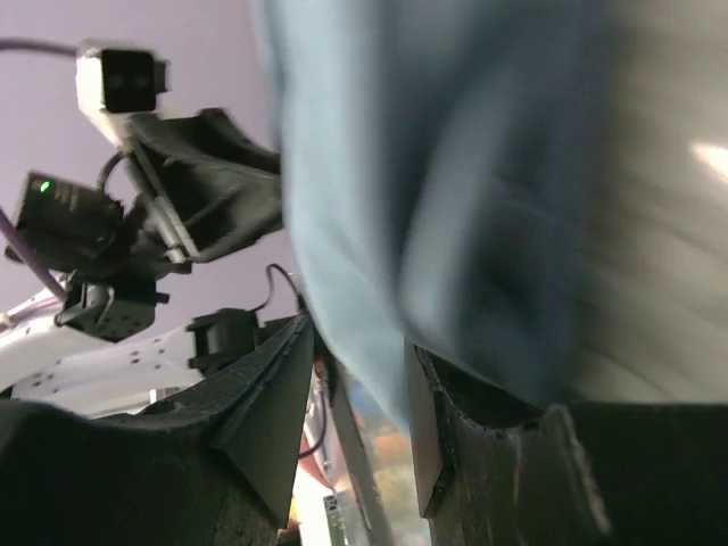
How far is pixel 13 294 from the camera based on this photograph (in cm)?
64.8

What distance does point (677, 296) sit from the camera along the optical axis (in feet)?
0.207

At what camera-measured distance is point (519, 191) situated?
89 millimetres

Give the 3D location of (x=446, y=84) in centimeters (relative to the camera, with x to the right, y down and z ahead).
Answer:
(1.7, -4.2, 10.0)

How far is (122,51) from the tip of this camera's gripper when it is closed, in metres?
0.264

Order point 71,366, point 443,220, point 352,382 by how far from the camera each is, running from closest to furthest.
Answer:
point 443,220, point 352,382, point 71,366

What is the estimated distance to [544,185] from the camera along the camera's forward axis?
0.275ft

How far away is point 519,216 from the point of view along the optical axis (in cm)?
9.1

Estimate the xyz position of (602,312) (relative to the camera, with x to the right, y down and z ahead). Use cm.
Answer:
(4.0, 0.7, 7.8)

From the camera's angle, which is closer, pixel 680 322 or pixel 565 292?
pixel 680 322

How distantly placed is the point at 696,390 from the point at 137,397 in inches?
22.62

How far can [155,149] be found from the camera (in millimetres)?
264

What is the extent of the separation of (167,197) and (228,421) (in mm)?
241

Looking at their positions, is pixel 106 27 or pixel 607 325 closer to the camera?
pixel 607 325

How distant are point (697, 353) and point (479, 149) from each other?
5.5 centimetres

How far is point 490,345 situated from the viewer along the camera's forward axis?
4.26 inches

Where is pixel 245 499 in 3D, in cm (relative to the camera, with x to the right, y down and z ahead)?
(-2.2, 3.9, 7.4)

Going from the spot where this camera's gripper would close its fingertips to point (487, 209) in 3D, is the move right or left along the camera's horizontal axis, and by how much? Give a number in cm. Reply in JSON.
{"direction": "right", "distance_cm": 3.0}

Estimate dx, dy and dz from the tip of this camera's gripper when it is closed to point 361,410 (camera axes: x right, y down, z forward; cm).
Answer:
(-0.5, 10.0, 23.0)

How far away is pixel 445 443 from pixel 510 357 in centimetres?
4.6

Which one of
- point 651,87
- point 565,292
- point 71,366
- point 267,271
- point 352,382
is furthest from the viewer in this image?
point 267,271

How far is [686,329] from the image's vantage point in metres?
0.063

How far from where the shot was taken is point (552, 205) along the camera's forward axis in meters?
0.083

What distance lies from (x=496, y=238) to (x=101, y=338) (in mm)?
412

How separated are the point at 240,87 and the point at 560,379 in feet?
2.269

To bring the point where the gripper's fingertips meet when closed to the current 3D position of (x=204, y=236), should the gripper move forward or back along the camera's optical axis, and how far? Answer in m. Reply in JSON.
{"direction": "forward", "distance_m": 0.129}

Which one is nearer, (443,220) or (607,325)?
(607,325)
